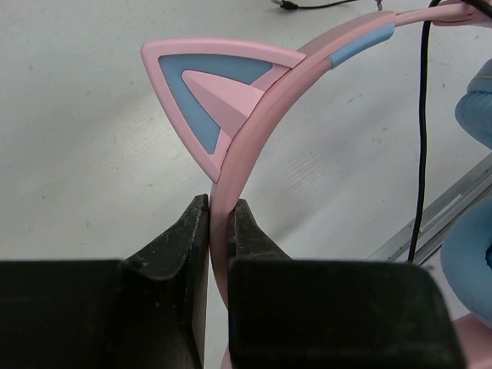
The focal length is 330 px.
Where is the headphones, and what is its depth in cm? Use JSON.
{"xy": [225, 91], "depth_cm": 11.1}
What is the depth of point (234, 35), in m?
0.344
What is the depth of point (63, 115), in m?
0.304
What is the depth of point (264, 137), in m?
0.119
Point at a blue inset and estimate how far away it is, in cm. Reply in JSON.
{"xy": [379, 36], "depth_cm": 10.7}
